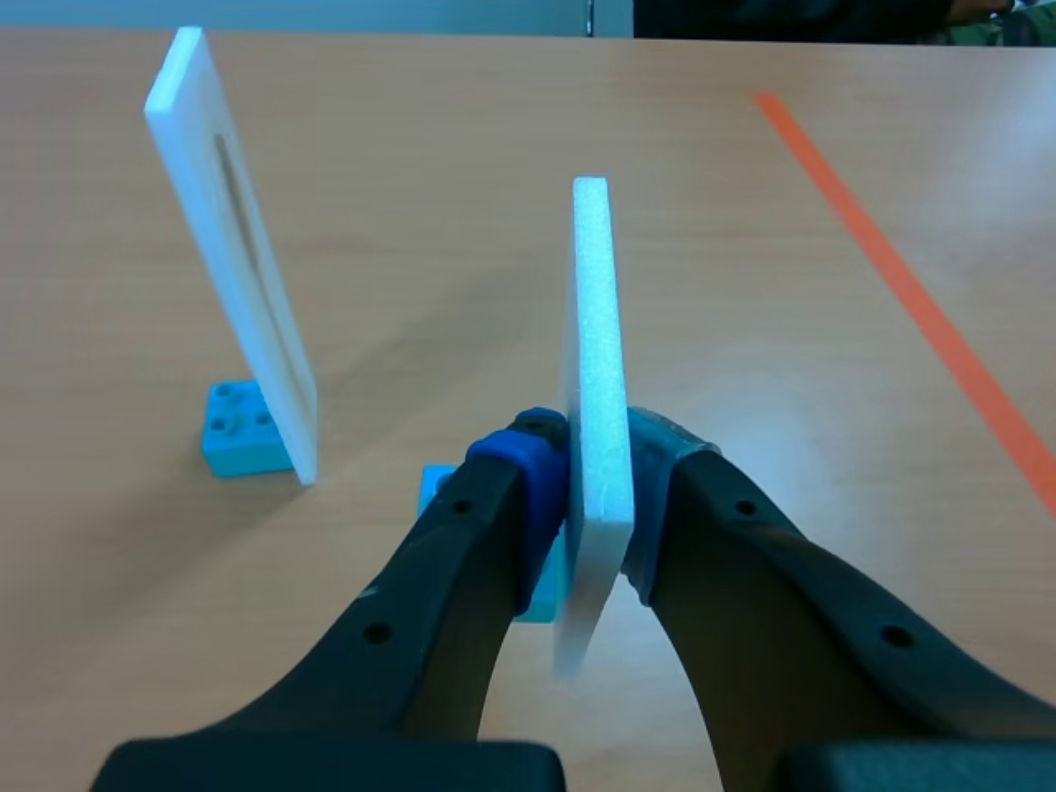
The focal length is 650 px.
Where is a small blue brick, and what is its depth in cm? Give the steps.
Pixel: (243, 444)
Endpoints: (237, 381), (249, 475)
Span in the image = √((249 − 237)² + (475 − 381)²) = 95 px
Physical span ≈ 3.5 cm
Distance = focal length × physical span / span in the image = 650 × 3.5 / 95 = 23.9 cm
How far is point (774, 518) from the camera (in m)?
0.088
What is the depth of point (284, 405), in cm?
21.0
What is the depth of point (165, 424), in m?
0.256
